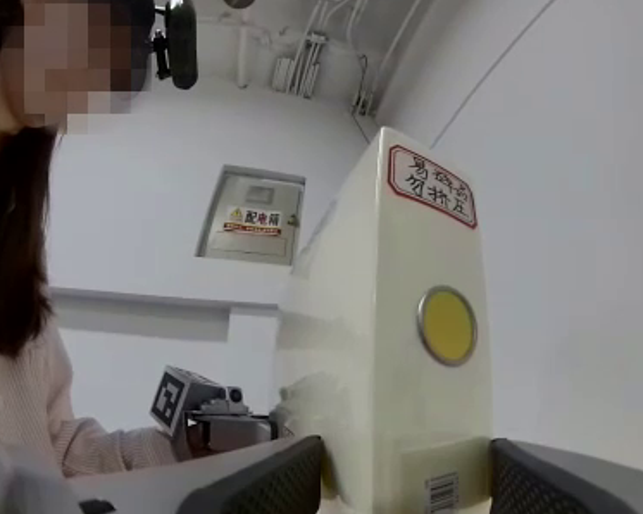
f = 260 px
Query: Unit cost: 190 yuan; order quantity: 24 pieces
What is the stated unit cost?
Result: 190 yuan
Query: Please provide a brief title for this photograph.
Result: Gripper holding a pale box
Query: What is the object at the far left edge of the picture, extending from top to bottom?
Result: It is a person with long dark hair and a blurred face.
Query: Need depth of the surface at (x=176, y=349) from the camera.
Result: 110.1 centimetres
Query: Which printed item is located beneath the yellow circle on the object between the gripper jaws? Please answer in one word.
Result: Barcode
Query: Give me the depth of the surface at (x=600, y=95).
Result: 30.7 centimetres
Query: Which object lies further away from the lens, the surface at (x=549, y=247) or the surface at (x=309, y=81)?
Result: the surface at (x=309, y=81)
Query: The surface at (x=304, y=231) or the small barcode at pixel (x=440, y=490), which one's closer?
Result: the small barcode at pixel (x=440, y=490)
